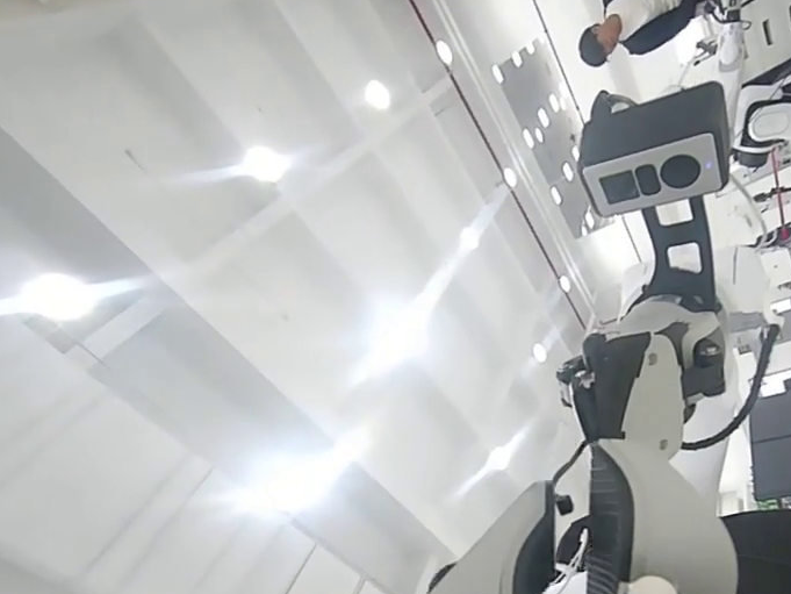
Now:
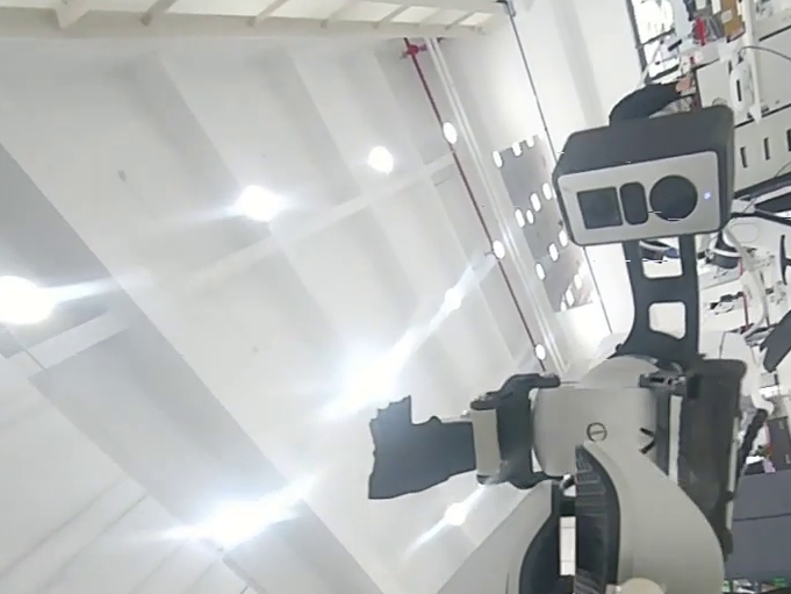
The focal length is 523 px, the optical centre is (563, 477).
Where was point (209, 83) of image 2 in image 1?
[194, 38]
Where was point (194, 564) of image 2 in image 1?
[265, 528]
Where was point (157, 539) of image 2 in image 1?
[229, 509]
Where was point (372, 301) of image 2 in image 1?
[389, 252]
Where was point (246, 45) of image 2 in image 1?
out of view
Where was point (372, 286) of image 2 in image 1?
[386, 236]
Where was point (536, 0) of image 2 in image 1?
out of view
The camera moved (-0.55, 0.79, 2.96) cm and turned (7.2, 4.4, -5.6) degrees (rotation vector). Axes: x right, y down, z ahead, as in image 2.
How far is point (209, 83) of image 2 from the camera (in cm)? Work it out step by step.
In image 1: (194, 38)
Lens distortion: small
With the camera's turn undone = (194, 38) rotated by (-7.2, -4.4, 5.6) degrees = (211, 88)
Parallax in y = 88 - 83 = 5 px, too small to triangulate
Estimated depth ≈ 374.2 cm
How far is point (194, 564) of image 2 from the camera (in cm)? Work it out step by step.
In image 1: (265, 528)
Lens distortion: small
With the camera's turn undone = (265, 528) rotated by (-7.2, -4.4, 5.6) degrees = (196, 566)
Parallax in x = 196 - 194 = 2 px, too small to triangulate
Estimated depth ≈ 347.8 cm
